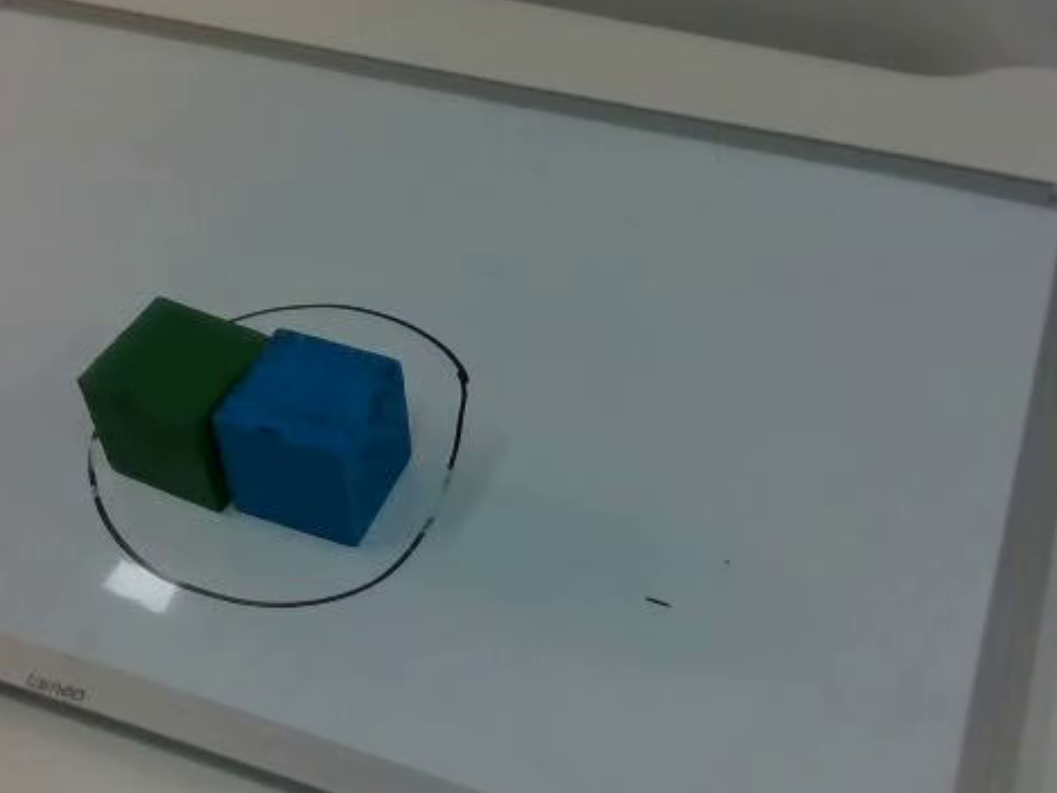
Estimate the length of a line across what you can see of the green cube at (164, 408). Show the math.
True size ≈ 6.5 cm
Endpoints: (140, 481), (197, 309)
Size in pixels = √((197 − 140)² + (481 − 309)²) = 181 px
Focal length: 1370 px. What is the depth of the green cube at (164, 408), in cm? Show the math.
Depth = focal length × true size ÷ size in pixels = 1370 × 6.5 ÷ 181 = 49.2 cm
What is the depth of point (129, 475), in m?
0.504
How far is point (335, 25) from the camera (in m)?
0.726
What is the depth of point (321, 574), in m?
0.477
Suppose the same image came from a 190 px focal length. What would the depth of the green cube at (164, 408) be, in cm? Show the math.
Depth = focal length × true size ÷ size in pixels = 190 × 6.5 ÷ 181 = 6.8 cm
